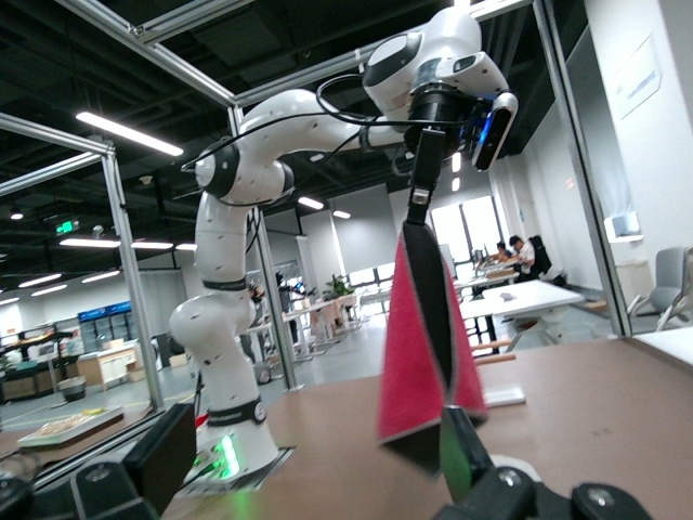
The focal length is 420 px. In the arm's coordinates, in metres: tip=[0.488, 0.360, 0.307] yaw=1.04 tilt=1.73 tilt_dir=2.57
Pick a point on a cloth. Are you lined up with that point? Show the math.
Cloth: pixel (429, 371)
Spot straight below the gripper: below the picture
Gap right in the picture ≈ 0.087 m
Gap up in the picture ≈ 0.279 m
Picture right, in the arm's axes = (cos(yaw), sin(yaw)) = (cos(1.04), sin(1.04)) = (0.506, 0.862)
Picture up, in the arm's axes = (-sin(yaw), cos(yaw)) = (-0.862, 0.506)
Move = gap right × picture right + gap up × picture up = 0.087 × (0.506, 0.862) + 0.279 × (-0.862, 0.506) = (-0.196, 0.216) m
Target = tip + move = (0.488, 0.360) + (-0.196, 0.216) = (0.292, 0.576) m
Distance to move = √((-0.196)² + 0.216²) = 0.292 m
Lined up (within 0.02 m)? 0.292 ≥ 0.02, so no
